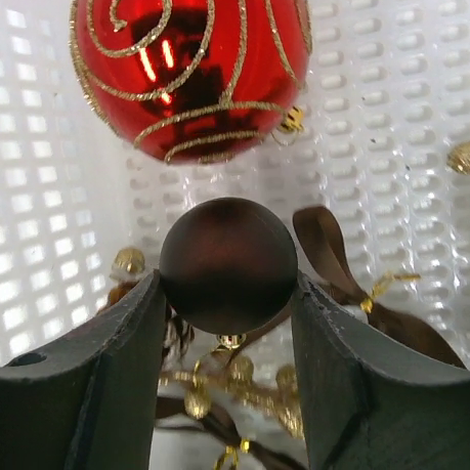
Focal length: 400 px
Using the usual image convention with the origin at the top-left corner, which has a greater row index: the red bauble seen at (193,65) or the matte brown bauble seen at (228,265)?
the matte brown bauble

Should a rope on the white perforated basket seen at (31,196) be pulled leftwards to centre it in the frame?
no

